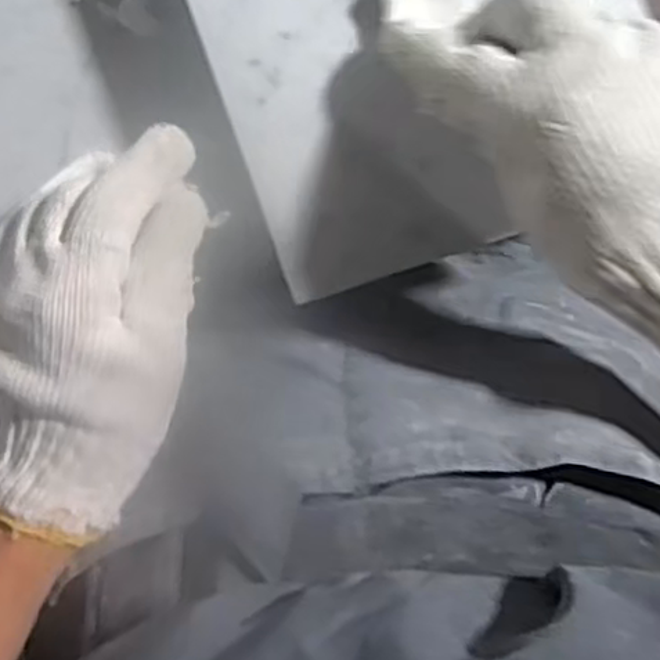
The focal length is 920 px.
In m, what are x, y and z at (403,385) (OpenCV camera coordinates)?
(0.026, 0.019, 0.364)

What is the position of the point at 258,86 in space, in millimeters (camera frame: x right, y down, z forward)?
(-29, -99, 360)

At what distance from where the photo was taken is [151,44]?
398 mm

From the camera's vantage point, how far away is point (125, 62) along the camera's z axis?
401 mm

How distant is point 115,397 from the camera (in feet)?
1.100

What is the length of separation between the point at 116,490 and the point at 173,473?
22mm

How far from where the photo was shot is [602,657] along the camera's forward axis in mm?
235

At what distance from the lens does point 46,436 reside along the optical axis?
1.120 feet

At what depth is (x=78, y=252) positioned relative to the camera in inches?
12.73

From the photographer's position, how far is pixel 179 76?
1.319 feet

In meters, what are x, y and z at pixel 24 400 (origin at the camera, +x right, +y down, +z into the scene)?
(-0.112, 0.025, 0.334)

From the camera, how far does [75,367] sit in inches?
12.89

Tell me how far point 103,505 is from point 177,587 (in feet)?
0.133

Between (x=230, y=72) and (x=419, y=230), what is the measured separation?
4.01 inches

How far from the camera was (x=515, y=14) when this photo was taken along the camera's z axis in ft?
1.011

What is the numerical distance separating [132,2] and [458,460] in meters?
0.237
